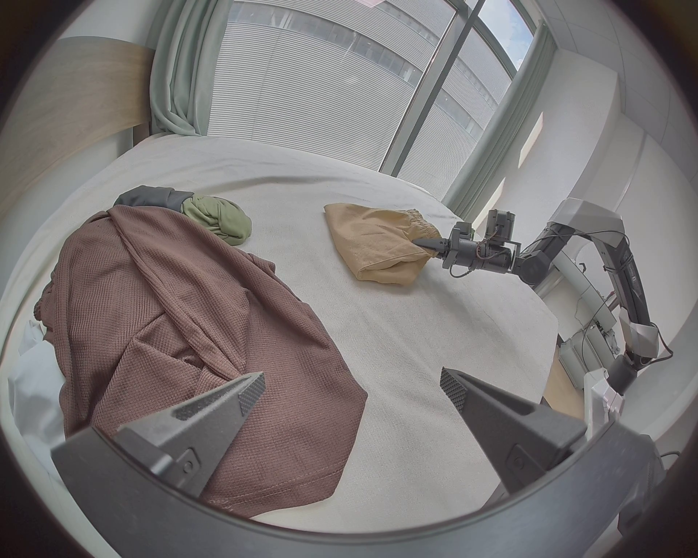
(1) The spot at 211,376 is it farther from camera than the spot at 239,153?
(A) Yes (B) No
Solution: B
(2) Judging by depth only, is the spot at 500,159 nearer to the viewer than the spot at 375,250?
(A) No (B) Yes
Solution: A
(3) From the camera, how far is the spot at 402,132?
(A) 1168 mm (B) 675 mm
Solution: A
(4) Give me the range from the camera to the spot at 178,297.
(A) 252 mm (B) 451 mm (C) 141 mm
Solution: C
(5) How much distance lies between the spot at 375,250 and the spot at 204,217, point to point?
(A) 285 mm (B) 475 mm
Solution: A
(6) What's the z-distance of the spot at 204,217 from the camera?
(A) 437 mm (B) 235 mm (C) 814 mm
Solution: B
